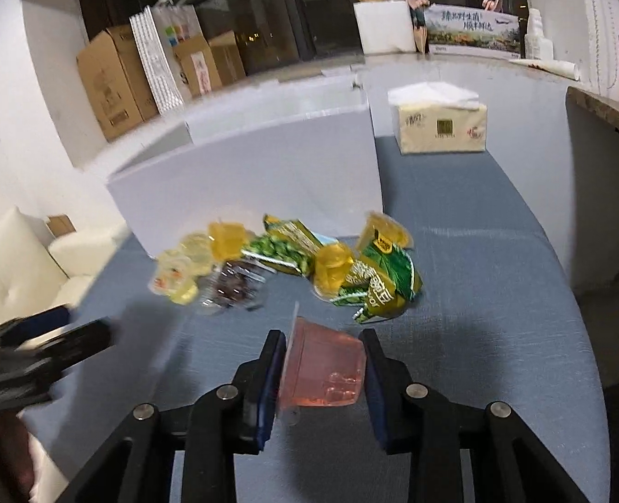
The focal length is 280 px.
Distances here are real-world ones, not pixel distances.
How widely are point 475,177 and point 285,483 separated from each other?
36.3cm

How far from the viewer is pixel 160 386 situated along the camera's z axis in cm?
18.3

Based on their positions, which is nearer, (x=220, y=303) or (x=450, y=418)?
(x=450, y=418)

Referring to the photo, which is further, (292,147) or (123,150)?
(123,150)

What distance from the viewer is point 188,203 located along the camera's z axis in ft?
0.838

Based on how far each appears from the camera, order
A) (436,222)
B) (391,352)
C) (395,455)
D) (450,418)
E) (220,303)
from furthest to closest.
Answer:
(436,222)
(220,303)
(391,352)
(395,455)
(450,418)

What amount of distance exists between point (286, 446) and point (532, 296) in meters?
0.206

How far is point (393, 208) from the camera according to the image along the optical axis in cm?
28.3

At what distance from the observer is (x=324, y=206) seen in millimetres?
244

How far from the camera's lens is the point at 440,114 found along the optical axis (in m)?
0.322

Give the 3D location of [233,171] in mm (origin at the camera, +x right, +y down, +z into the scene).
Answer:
(-64, -68, 228)

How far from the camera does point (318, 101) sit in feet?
1.177

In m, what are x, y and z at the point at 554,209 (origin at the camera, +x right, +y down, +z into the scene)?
(0.613, -0.117, 0.505)

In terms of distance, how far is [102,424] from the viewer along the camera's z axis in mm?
158

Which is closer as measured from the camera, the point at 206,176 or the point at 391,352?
the point at 391,352

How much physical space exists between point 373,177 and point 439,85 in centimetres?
22.9

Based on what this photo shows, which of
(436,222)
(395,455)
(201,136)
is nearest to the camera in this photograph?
(395,455)

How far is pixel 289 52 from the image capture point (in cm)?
87.2

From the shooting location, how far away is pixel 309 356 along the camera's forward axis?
9.1 cm

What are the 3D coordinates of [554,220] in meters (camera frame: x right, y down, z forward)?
(0.629, -0.092, 0.524)

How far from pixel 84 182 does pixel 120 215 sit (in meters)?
0.189

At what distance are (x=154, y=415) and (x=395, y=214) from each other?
263 millimetres

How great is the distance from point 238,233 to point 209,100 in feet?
1.422
